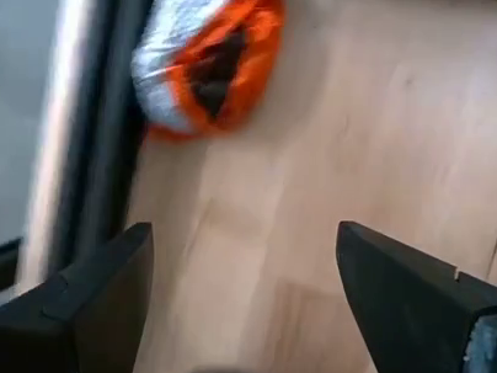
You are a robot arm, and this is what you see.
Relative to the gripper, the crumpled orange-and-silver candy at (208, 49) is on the left.
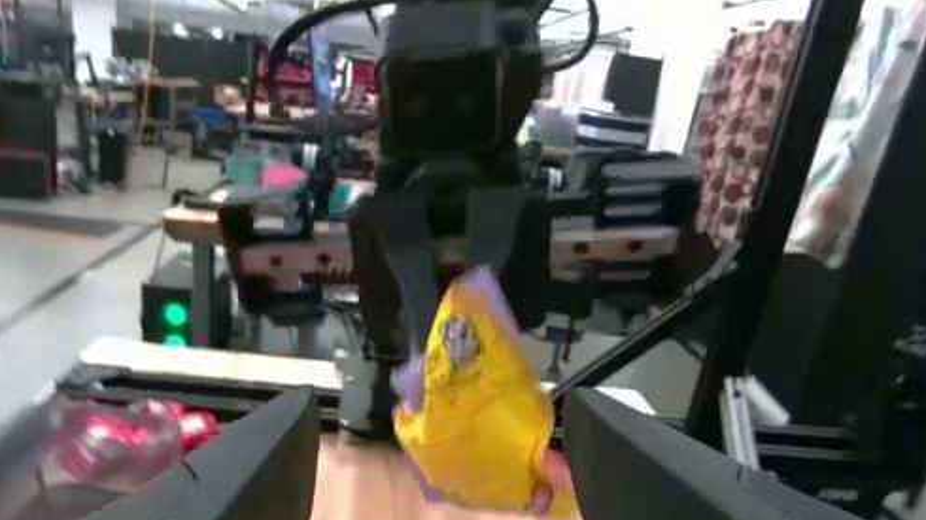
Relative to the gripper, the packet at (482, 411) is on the right.
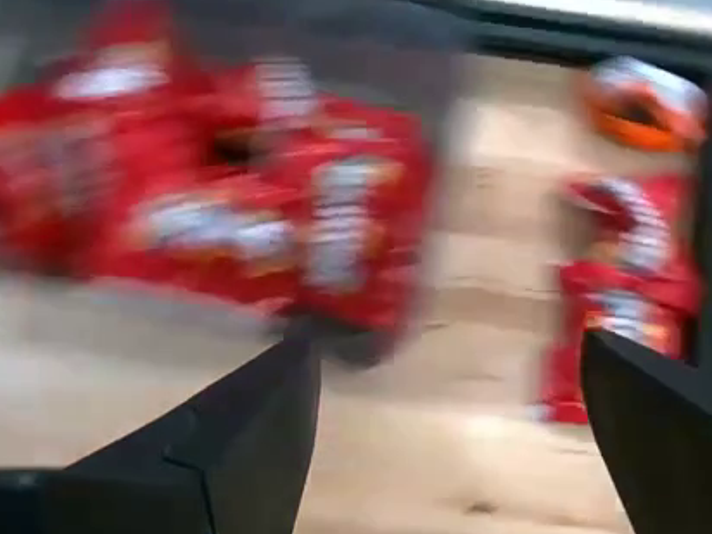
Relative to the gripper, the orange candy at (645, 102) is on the right.
